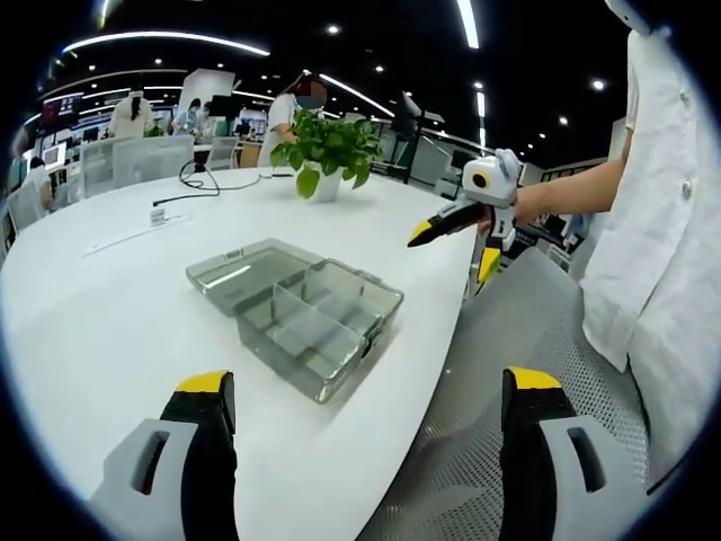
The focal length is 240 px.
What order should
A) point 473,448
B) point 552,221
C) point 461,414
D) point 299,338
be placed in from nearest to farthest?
point 473,448, point 461,414, point 299,338, point 552,221

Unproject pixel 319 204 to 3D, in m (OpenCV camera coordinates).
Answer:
(-0.148, -0.205, 0.725)

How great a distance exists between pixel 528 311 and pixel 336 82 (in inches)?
233.65

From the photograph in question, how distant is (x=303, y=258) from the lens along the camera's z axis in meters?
0.342

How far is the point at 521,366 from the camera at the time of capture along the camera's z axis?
180 millimetres

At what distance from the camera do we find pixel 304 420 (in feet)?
0.540

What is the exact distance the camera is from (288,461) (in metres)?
0.128

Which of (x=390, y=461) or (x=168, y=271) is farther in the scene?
(x=168, y=271)

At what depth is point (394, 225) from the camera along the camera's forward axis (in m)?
0.707

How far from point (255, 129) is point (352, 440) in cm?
609.1

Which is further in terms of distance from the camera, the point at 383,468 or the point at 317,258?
the point at 317,258

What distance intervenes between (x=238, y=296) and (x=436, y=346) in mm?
248

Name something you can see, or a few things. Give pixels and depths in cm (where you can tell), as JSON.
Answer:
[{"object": "box", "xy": [299, 303], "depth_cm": 22.5}, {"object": "bench", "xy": [103, 292]}]

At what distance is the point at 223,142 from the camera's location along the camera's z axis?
2307 millimetres

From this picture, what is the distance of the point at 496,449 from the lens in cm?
11.9

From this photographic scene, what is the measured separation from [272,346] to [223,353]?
7.3 centimetres

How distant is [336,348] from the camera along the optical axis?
22.0cm

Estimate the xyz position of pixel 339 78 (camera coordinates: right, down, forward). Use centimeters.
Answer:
(-59.1, -426.1, 401.7)
